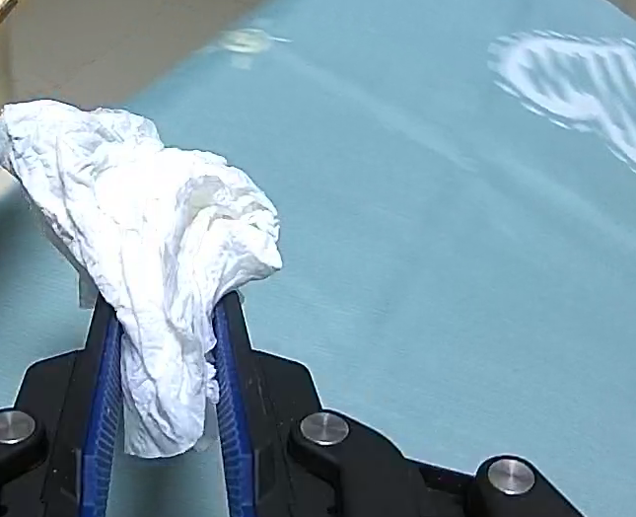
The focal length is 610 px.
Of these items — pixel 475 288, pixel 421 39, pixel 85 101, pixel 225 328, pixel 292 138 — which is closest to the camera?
pixel 225 328

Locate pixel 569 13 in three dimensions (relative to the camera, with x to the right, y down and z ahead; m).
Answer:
(0.202, -0.174, 0.412)

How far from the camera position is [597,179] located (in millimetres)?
311

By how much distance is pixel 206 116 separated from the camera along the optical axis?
269 millimetres

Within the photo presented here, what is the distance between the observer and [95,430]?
0.077 meters

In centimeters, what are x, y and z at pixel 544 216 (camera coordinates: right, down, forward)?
(11.2, -1.7, 28.4)

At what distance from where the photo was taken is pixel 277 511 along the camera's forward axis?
0.070 metres

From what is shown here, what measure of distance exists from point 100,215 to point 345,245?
149mm

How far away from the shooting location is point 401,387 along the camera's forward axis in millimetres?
220

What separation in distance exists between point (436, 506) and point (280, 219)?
0.587 feet

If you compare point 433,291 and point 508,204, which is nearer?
point 433,291

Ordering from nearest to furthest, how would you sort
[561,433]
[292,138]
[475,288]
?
[561,433]
[475,288]
[292,138]

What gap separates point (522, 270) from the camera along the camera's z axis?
0.863ft

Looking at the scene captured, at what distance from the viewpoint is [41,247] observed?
0.213m

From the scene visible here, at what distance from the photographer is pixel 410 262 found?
251 mm

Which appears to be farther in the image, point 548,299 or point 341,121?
point 341,121

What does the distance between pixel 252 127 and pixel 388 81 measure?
0.085 metres

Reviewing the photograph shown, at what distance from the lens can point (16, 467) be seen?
0.223 feet

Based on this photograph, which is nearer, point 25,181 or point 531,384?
point 25,181

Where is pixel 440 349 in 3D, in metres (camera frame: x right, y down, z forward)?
(0.048, 0.036, 0.232)

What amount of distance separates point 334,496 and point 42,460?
0.038 meters
